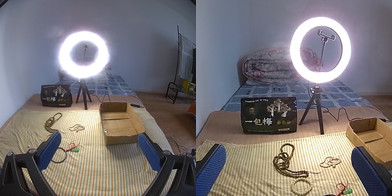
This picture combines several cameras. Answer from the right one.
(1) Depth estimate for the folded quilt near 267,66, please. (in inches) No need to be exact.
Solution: In this image, the depth of the folded quilt near 267,66 is roughly 52 in.
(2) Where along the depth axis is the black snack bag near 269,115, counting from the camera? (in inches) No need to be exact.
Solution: The black snack bag near 269,115 has a depth from the camera of 24 in.
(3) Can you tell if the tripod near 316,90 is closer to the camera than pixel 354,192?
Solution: No
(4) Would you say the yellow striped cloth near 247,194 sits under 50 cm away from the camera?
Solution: Yes
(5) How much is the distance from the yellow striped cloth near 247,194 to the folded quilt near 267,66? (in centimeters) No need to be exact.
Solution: The real-world distance between the yellow striped cloth near 247,194 and the folded quilt near 267,66 is approximately 114 cm.
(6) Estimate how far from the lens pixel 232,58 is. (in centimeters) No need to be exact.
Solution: Looking through the camera, pixel 232,58 is about 113 cm away.
